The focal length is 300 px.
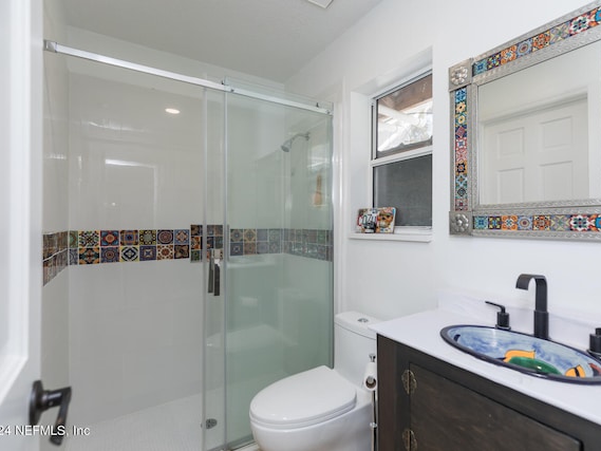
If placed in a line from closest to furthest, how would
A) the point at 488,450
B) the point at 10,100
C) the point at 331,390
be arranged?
the point at 10,100
the point at 488,450
the point at 331,390

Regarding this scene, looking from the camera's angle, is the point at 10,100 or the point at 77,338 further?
the point at 77,338

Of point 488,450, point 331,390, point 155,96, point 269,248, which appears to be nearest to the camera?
point 488,450

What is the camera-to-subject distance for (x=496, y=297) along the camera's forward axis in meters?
1.13

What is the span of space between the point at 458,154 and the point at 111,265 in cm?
221

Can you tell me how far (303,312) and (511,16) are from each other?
1798mm

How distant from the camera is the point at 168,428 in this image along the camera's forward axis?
1.91 m

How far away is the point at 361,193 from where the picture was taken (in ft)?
6.35

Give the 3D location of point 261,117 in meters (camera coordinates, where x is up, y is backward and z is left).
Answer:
(0.63, -1.76, 0.23)

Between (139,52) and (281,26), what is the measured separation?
109 centimetres

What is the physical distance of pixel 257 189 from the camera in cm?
174

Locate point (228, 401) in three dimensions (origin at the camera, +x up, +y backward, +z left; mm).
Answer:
(-988, -1673, 400)

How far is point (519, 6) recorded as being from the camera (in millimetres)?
1087

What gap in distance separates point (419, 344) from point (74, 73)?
2497mm

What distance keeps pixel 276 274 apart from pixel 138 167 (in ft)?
4.12

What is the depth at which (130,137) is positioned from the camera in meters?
2.10

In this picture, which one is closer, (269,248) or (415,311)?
(415,311)

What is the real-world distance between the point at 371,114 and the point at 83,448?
2.64 metres

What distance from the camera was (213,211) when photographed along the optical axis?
5.40ft

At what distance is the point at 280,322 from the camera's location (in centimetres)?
188

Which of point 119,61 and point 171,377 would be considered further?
point 171,377

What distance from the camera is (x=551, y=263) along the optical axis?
3.31 ft

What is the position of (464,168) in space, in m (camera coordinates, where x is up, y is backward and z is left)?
(0.24, -1.25, -0.70)
